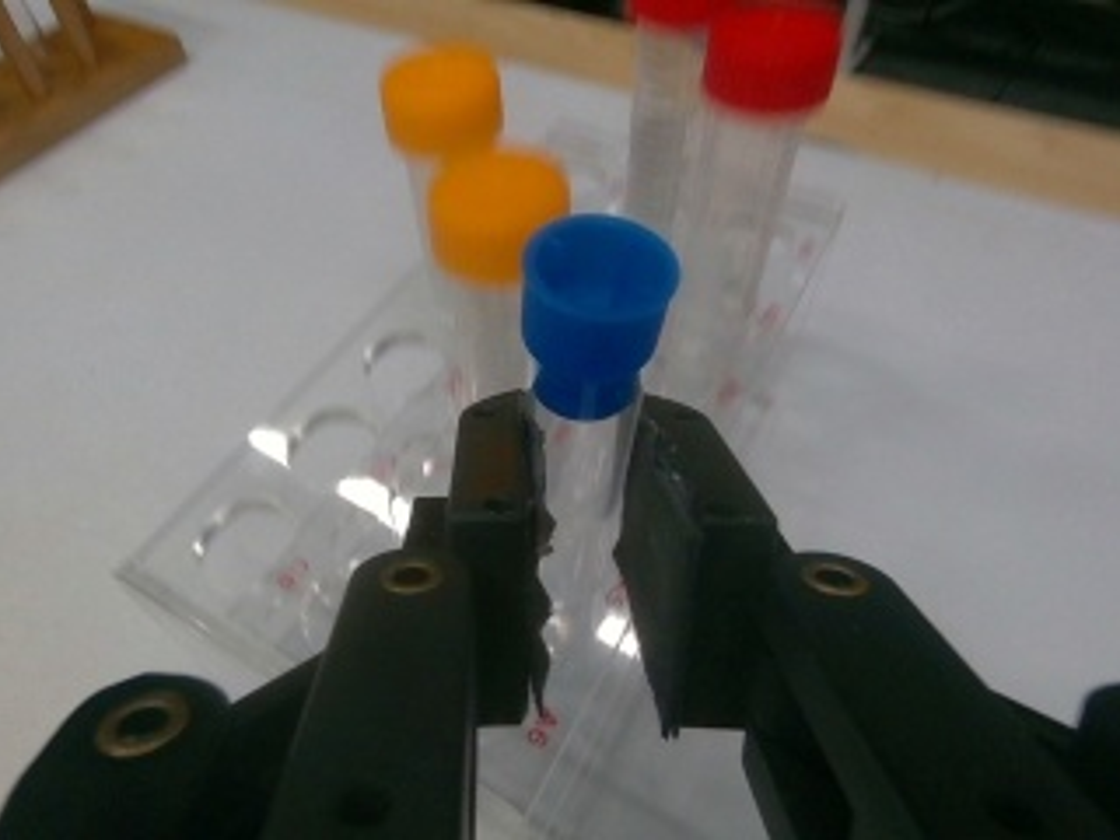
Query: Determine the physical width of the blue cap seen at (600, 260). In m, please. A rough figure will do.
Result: 0.01 metres
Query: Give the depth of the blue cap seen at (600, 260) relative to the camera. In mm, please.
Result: 65 millimetres
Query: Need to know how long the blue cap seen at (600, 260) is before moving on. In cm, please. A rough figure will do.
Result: 2 centimetres
